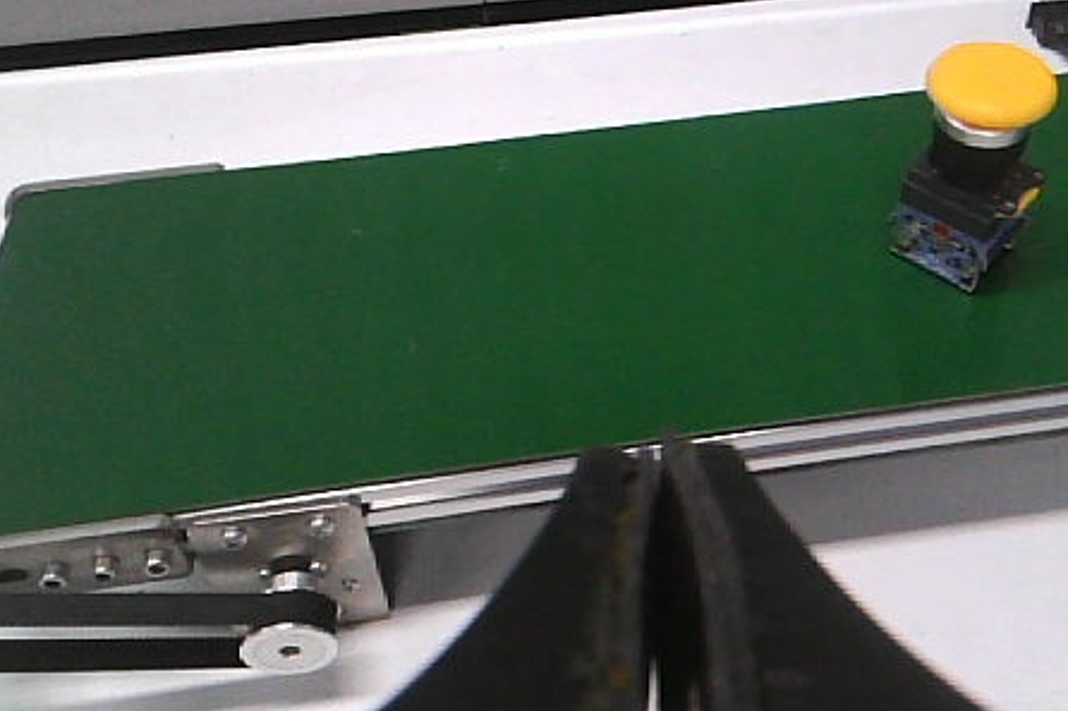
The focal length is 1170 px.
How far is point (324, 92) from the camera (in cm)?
58.6
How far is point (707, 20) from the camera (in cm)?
62.4
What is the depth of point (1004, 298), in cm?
38.5
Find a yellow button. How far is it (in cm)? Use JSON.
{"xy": [987, 84], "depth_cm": 33.7}
